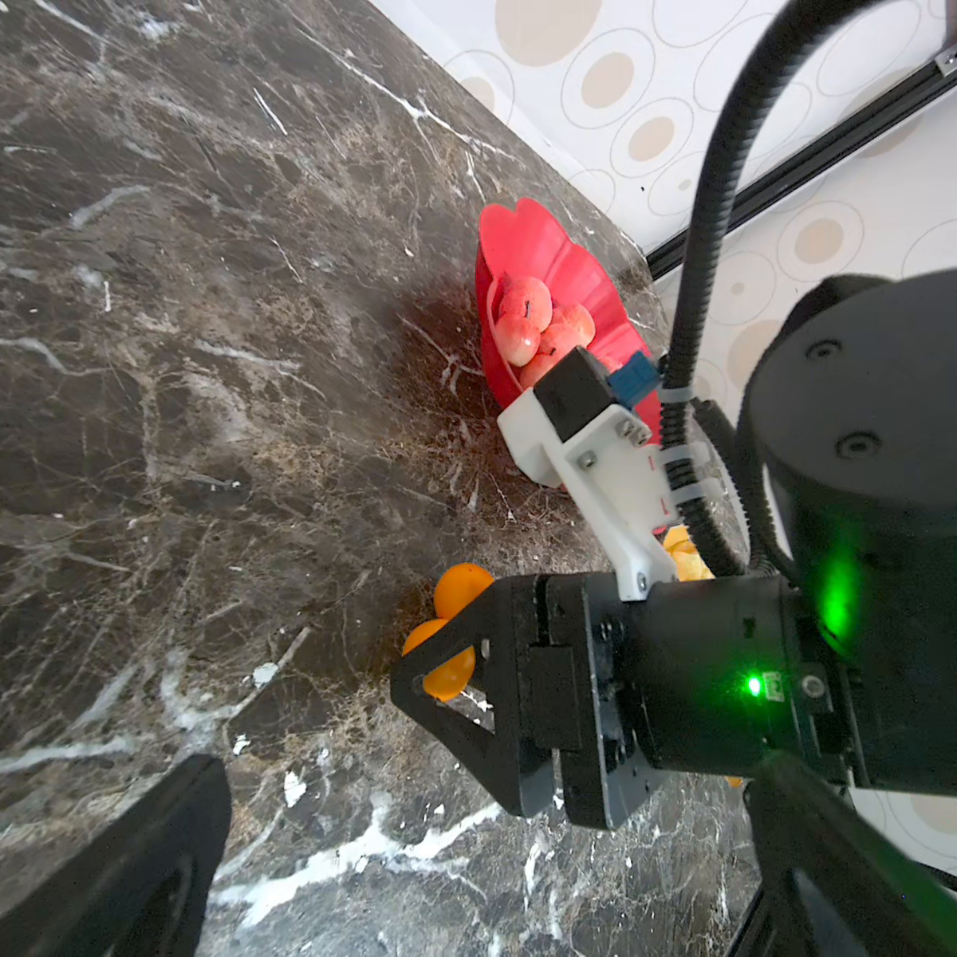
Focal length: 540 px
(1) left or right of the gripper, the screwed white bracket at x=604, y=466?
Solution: Right
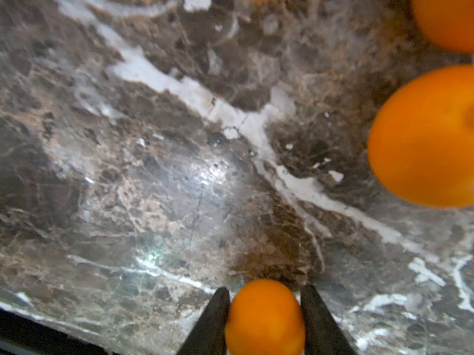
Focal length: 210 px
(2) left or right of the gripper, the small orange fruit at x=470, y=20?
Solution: Right
